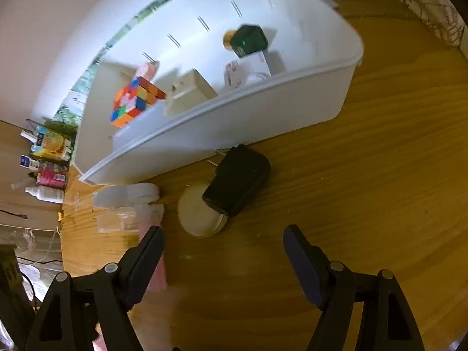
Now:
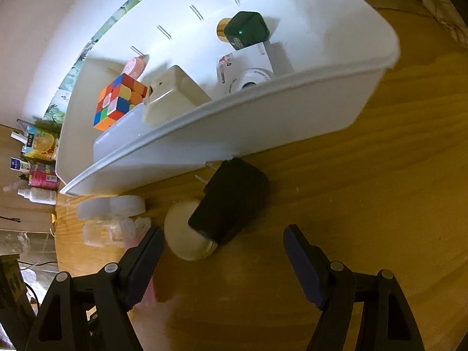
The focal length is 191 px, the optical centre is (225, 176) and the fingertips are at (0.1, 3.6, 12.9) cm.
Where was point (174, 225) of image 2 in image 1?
[187, 206]
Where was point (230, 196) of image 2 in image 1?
[237, 175]
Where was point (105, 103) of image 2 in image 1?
[123, 102]
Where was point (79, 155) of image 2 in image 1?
[96, 148]
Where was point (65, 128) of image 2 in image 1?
[83, 124]
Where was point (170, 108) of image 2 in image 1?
[188, 103]
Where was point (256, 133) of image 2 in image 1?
[258, 123]
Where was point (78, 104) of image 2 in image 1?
[96, 103]
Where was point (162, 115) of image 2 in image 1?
[181, 109]
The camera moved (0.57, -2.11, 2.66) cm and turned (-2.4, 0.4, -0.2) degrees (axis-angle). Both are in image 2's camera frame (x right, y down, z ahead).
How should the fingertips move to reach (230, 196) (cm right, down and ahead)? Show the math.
In image 1: (237, 175)
Lens distortion: small
Corrected for the turn = (237, 175) rotated by (2.4, -0.4, 0.2) degrees = (236, 167)
Disparity in y = 167 - 196 = -29 px
Pixels from centre = 167 - 176 = -9 px
Depth = (focal length * move down - pixels from centre * move ahead) / disparity = (191 * (-2.11) - (-9) * 2.66) / (-29) = (-403.01 - (-23.94)) / (-29) = -379.07 / (-29) = 13.1 cm
Right of the camera = (x - centre x) * depth / focal length = (230 - 225) * 13.1 / 191 = 0.3 cm
Down from the camera = (y - centre y) * depth / focal length = (196 - 176) * 13.1 / 191 = 1.4 cm
From the fingertips = (right, down, depth) - fingertips = (0.3, 1.4, 13.1) - (0.1, 3.6, 12.9) = (0.2, -2.2, 0.2) cm
Between the fingers? no
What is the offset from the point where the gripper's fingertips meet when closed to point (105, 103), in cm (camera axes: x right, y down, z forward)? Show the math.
In image 1: (123, 102)
Lens distortion: too large to triangulate
Depth by eye ≈ 18.2 cm
Right of the camera ≈ -14.2 cm
Down from the camera ≈ -8.7 cm
From the fingertips = (right, down, depth) - fingertips = (-14.2, -8.7, 18.2) - (0.1, 3.6, 12.9) = (-14.3, -12.3, 5.3) cm
Between the fingers? no
